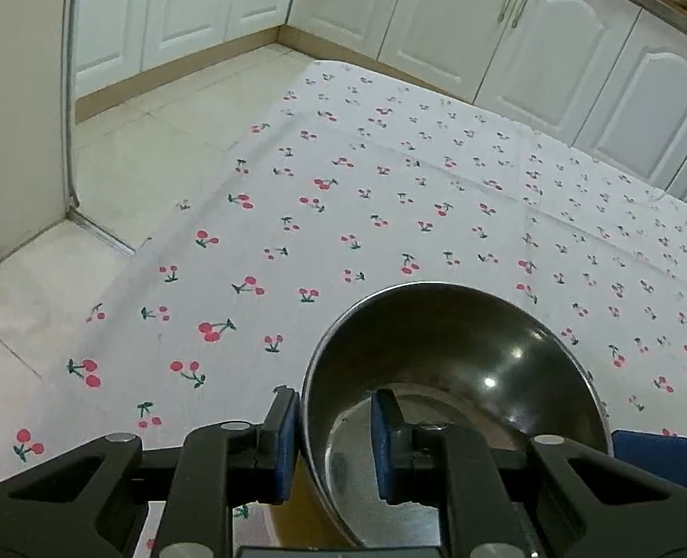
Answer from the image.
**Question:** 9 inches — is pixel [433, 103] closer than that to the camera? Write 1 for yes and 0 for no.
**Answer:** 0

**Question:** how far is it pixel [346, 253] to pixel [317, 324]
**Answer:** 2.2 inches.

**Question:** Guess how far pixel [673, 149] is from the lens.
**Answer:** 59.2 inches.

